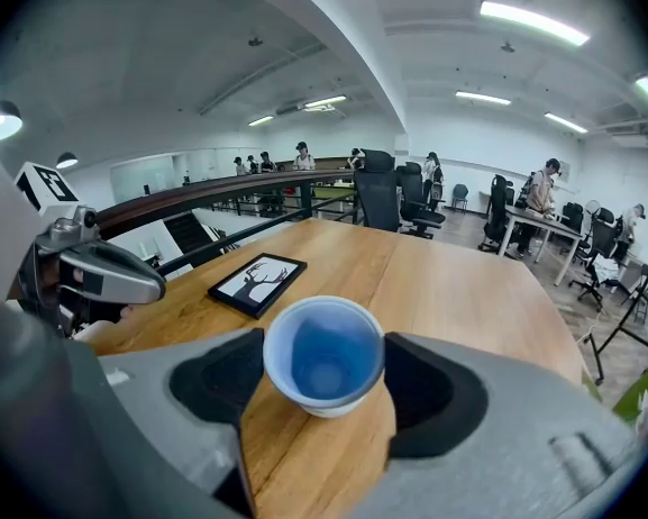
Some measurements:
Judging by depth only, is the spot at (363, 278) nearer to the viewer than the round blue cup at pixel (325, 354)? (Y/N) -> N.
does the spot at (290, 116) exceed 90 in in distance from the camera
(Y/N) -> Y.
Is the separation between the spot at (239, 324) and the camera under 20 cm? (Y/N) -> N.
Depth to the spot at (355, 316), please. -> 10.6 cm.
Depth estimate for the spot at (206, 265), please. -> 45.3 cm.
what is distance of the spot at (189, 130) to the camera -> 364.7 cm.
